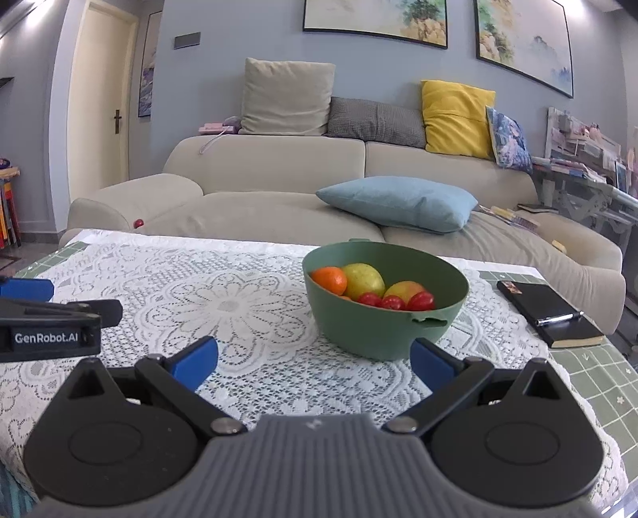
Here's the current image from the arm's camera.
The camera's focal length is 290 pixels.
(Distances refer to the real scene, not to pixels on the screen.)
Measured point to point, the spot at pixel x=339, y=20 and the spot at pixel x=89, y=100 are 218 cm apart.
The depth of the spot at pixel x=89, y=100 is 174 cm.
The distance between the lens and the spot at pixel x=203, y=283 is 45 cm.
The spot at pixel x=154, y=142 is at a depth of 148 cm.
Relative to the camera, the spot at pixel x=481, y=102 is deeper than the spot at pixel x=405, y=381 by 92 cm.
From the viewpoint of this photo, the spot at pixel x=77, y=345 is 12 cm away.
